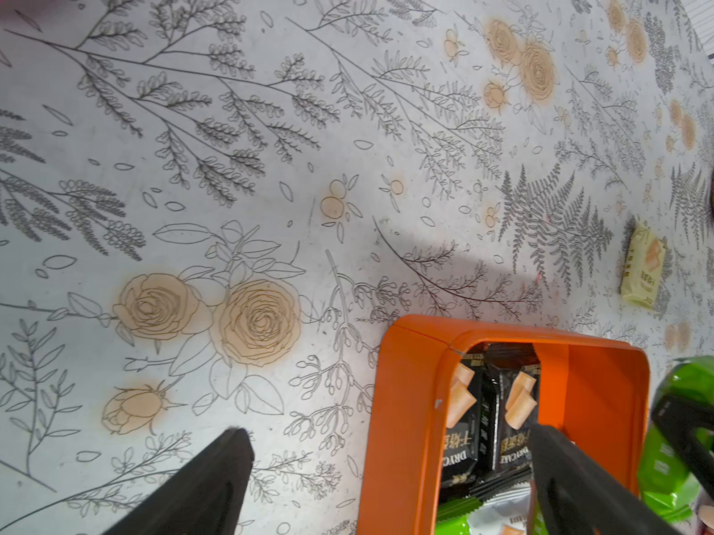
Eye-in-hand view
Find the depth of the black packets near column 460, row 430. I need it in mm.
158

What's the z-distance of the spot at column 45, row 448 from the camera, in mm?
121

What's the depth to the spot at column 623, row 96, in mm?
276

What depth does the camera see the spot at column 475, row 182 at, in mm?
202

The spot at column 538, row 69 or the spot at column 358, row 196, which one's closer?
spot at column 358, row 196

Say the depth of the spot at column 161, row 169. I need it in mm.
134

The spot at column 529, row 146 is less than 100 mm from camera, true? Write 1 for yes and 0 for no.
0

If I drew a straight line from the spot at column 538, row 69 to the black packets near column 460, row 430, how long would it be, in mm?
255

